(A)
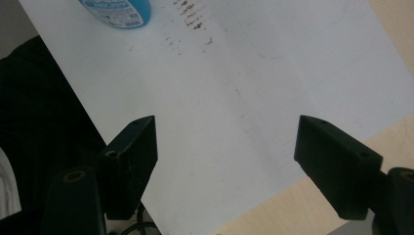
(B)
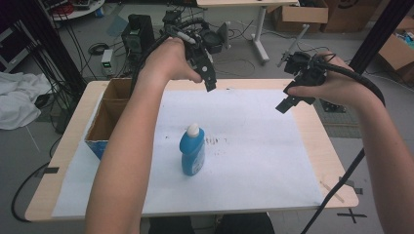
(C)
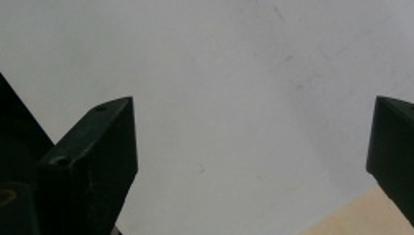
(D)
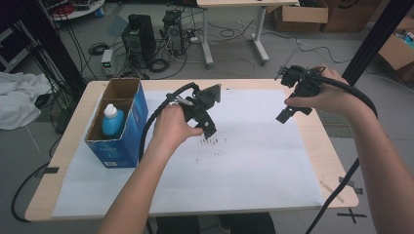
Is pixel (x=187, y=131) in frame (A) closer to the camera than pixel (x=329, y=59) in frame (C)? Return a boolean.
false
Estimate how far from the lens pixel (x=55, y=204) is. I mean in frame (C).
7.2 cm
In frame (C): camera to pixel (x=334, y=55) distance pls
30.6 cm
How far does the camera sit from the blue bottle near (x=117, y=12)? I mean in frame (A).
28.9 cm
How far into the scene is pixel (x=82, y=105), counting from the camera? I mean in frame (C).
32.9 cm
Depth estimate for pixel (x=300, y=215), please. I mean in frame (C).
33.0 cm
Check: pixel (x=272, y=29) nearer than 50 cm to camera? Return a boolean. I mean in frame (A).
true
